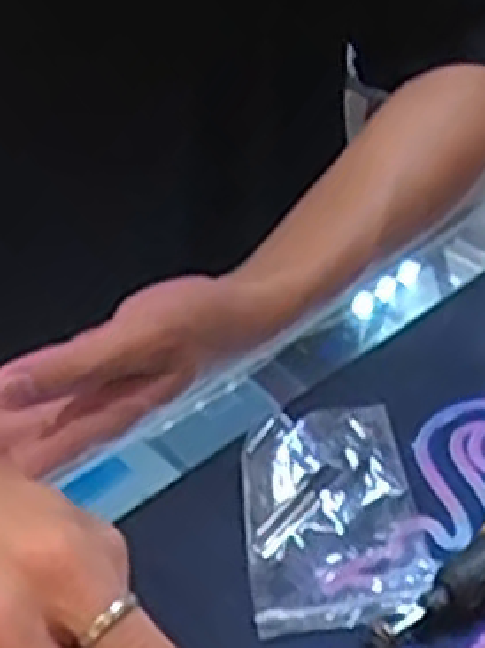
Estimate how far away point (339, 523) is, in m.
0.448
